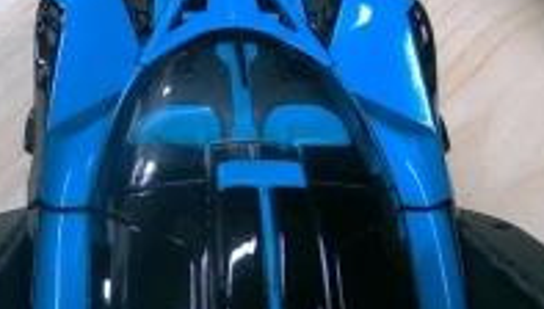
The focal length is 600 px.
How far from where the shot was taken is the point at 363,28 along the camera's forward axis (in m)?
0.099

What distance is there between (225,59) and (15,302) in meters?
0.046

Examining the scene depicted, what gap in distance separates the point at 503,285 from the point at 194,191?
0.129 ft

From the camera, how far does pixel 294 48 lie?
94 mm

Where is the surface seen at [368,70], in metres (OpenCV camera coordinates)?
(0.014, -0.012, 0.095)

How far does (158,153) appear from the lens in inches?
3.18

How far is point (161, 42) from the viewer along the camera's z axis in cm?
9.1

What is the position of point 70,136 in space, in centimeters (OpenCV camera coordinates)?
(-2.9, -0.3, 8.2)

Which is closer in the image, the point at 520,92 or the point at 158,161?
the point at 158,161

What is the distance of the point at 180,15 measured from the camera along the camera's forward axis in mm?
94

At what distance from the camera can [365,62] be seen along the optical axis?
0.314 feet

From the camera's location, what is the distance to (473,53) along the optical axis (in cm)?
13.8

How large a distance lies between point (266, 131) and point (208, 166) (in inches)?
0.44

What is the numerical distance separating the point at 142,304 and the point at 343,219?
28mm

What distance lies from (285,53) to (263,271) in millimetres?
36

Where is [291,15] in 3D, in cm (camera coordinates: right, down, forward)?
(0.3, -2.2, 9.8)

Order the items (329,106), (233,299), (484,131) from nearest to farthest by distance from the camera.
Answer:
(233,299)
(329,106)
(484,131)

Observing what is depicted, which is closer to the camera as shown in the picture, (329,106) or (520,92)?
(329,106)

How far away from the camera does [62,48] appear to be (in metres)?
0.088

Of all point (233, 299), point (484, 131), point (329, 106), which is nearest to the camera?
point (233, 299)

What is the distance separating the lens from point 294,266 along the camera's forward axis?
0.073m

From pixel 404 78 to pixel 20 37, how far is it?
0.254 ft

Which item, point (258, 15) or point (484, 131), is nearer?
point (258, 15)
